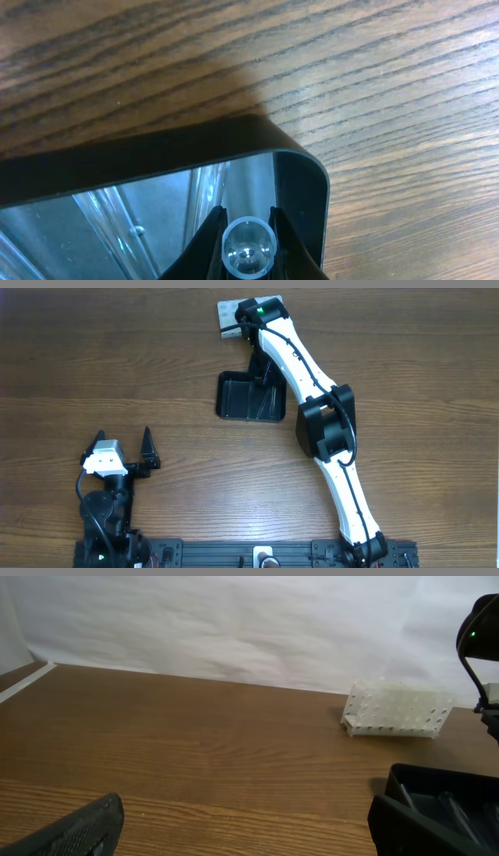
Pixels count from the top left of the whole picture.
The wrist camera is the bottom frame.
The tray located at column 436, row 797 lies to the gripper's right.
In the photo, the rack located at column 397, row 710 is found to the right of the gripper.
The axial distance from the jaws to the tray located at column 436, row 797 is 19.4 cm.
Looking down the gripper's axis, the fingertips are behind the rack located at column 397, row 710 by 33.9 cm.
